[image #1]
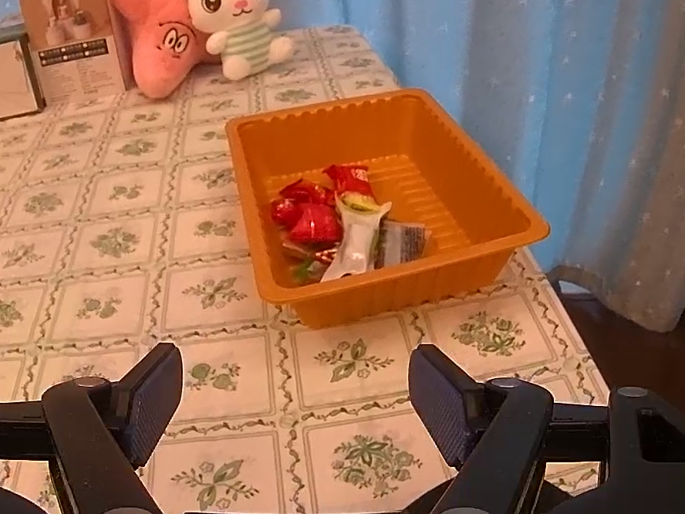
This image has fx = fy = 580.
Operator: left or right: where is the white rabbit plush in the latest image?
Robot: left
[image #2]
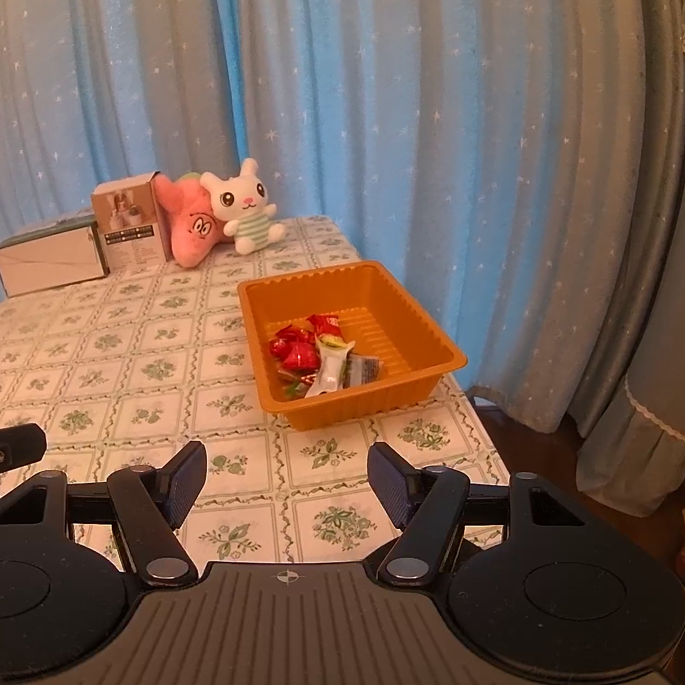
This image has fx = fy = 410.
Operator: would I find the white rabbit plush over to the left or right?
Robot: left
